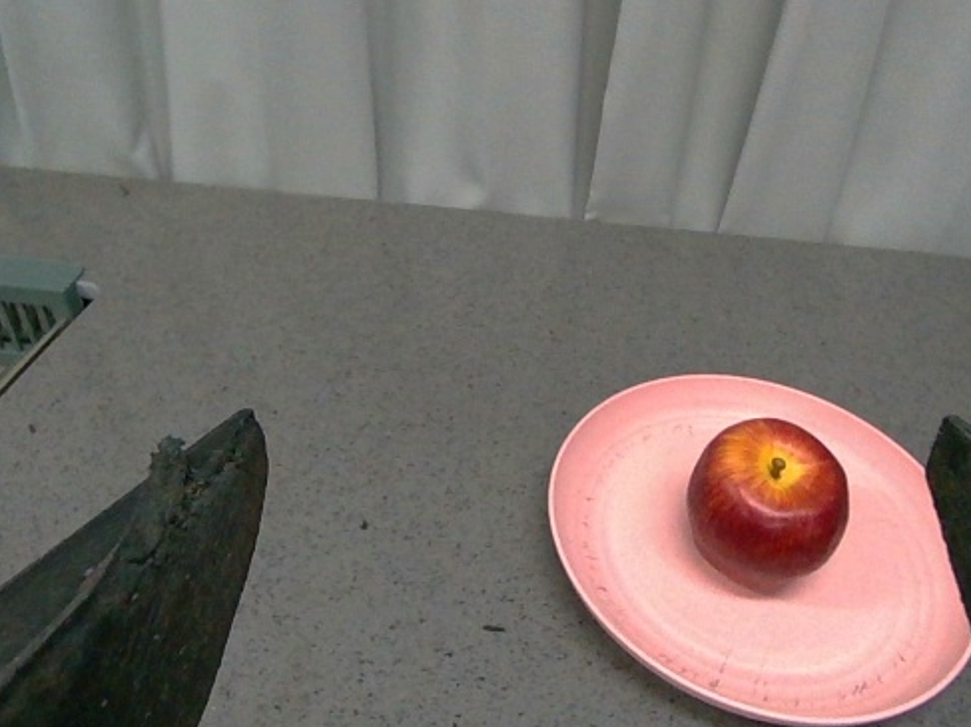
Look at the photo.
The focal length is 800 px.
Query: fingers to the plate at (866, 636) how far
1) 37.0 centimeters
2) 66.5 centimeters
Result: 1
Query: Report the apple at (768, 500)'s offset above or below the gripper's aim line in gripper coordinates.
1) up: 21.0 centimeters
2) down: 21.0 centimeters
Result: 2
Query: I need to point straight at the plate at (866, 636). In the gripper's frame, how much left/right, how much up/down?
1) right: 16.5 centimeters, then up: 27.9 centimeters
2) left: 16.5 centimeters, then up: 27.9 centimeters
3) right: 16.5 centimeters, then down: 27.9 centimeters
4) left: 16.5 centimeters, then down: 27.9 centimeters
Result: 3
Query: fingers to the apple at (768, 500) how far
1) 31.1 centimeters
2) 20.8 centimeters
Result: 1
